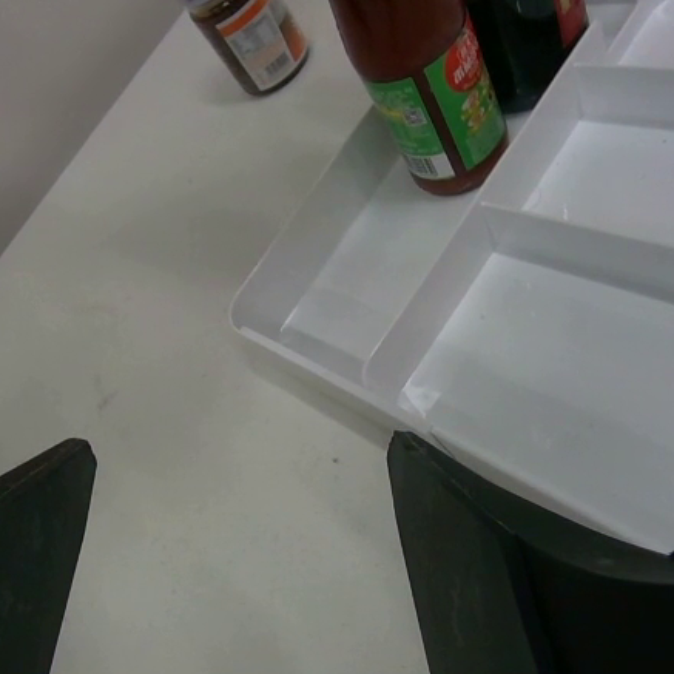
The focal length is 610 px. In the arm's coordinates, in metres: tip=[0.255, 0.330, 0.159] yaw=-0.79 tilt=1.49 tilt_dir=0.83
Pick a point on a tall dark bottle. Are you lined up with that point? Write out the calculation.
Tall dark bottle: at (526, 31)
Spot straight below the gripper: (430, 577)
Error right in the image ≈ 0.107 m
Error up in the image ≈ 0.223 m
Image right, in the arm's axes = (cos(yaw), sin(yaw)) = (cos(-0.79), sin(-0.79)) = (0.704, -0.710)
Image up, in the arm's axes = (-sin(yaw), cos(yaw)) = (0.710, 0.704)
Move = error right · image right + error up · image up = 0.107 · (0.704, -0.710) + 0.223 · (0.710, 0.704) = (0.234, 0.081) m
Goal = tip + move = (0.255, 0.330) + (0.234, 0.081) = (0.489, 0.411) m
Length of the move = √(0.234² + 0.081²) = 0.248 m
Lined up (within 0.02 m)? 0.248 ≥ 0.02, so no
